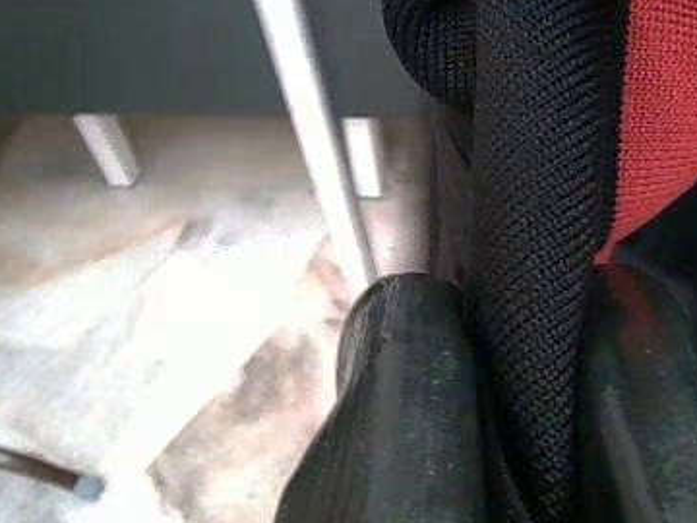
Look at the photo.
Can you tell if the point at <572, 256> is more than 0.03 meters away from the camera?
yes
